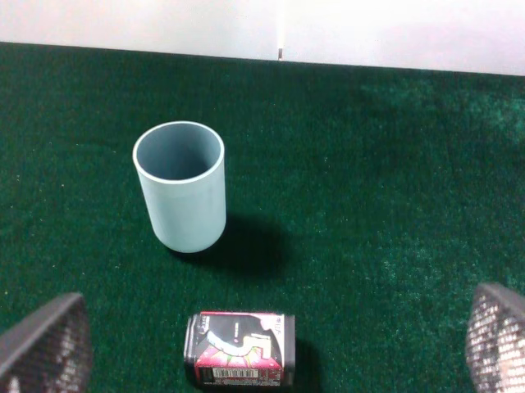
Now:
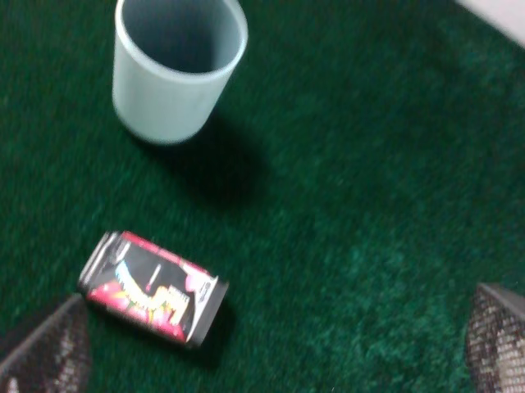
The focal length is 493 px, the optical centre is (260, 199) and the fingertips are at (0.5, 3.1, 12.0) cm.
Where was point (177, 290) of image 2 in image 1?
[257, 333]
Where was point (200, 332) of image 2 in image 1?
[289, 355]
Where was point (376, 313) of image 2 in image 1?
[429, 299]
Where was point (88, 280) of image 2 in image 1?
[190, 354]
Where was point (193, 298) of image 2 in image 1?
[272, 334]
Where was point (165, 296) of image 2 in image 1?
[251, 341]
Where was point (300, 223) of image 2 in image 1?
[331, 261]
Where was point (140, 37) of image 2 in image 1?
[156, 171]
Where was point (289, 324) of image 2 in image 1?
[363, 337]
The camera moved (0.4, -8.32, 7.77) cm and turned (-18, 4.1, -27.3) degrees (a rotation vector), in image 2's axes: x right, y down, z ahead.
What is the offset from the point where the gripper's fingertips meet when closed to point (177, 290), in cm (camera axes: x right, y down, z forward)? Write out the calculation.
Same point in image 1: (257, 333)
Lens distortion: small
Without the rotation = (257, 333) rotated by (18, -4.1, 27.3) degrees = (200, 157)
Parallax in y = 157 - 290 = -133 px
Pixels from centre = 157 - 199 = -42 px
Depth = (focal length * move down - pixels from centre * move ahead) / parallax = (493 * (-8.32) - (-42) * 7.77) / (-133) = (-4101.76 - (-326.34)) / (-133) = -3775.42 / (-133) = 28.4 cm
Right of the camera = (x - centre x) * depth / focal length = (177 - 260) * 28.4 / 493 = -4.8 cm
Down from the camera = (y - centre y) * depth / focal length = (290 - 199) * 28.4 / 493 = 5.2 cm
From the fingertips = (right, down, depth) - fingertips = (-4.8, 5.2, 28.4) - (0.5, 3.1, 12.0) = (-5.3, 2.1, 16.4) cm
Would the fingertips close on that exact spot? no
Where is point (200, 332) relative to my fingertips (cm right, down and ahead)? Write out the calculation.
Same point in image 1: (289, 355)
Lens distortion: small
Without the rotation = (289, 355) rotated by (18, -4.1, 27.3) degrees = (218, 189)
Parallax in y = 189 - 332 = -143 px
Pixels from centre = 189 - 199 = -10 px
Depth = (focal length * move down - pixels from centre * move ahead) / parallax = (493 * (-8.32) - (-10) * 7.77) / (-143) = (-4101.76 - (-77.7)) / (-143) = -4024.06 / (-143) = 28.1 cm
Right of the camera = (x - centre x) * depth / focal length = (200 - 260) * 28.1 / 493 = -3.4 cm
Down from the camera = (y - centre y) * depth / focal length = (332 - 199) * 28.1 / 493 = 7.6 cm
From the fingertips = (right, down, depth) - fingertips = (-3.4, 7.6, 28.1) - (0.5, 3.1, 12.0) = (-3.9, 4.5, 16.1) cm
Would the fingertips close on that exact spot? no
